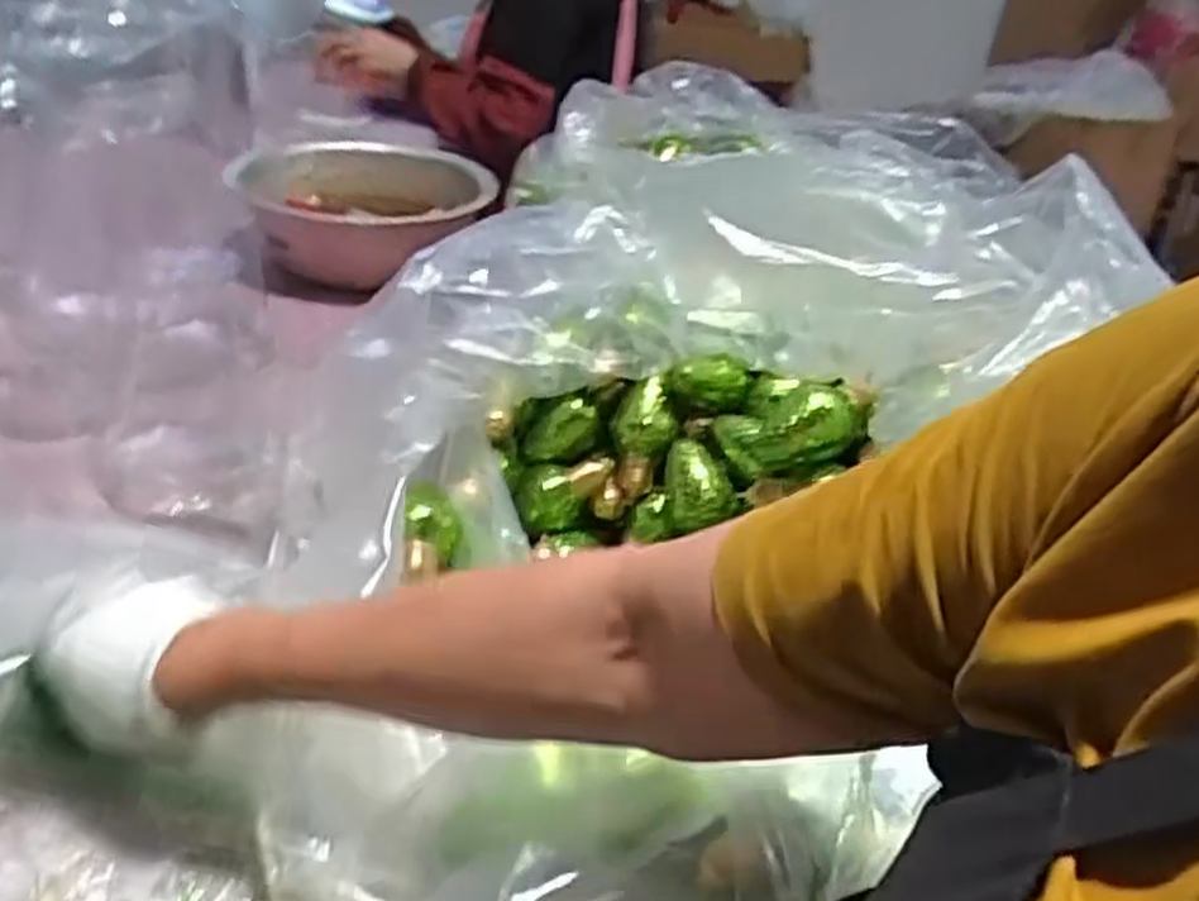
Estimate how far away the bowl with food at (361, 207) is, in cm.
111.1
